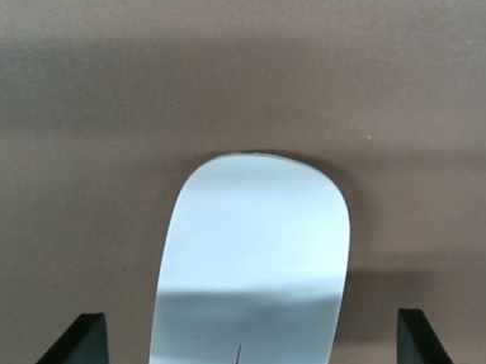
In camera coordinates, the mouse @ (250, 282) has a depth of 6.1 inches.
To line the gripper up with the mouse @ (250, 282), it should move 0.0 inches to the left and 0.6 inches up.
